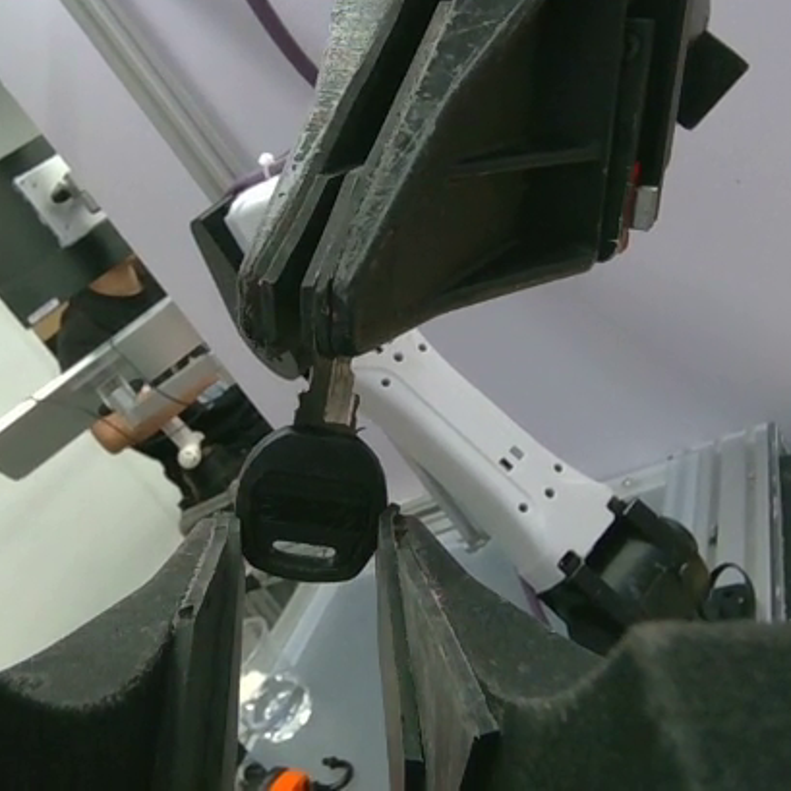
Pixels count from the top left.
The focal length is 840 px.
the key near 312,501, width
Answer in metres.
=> approximately 0.025 metres
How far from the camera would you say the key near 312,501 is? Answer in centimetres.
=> approximately 14.3 centimetres
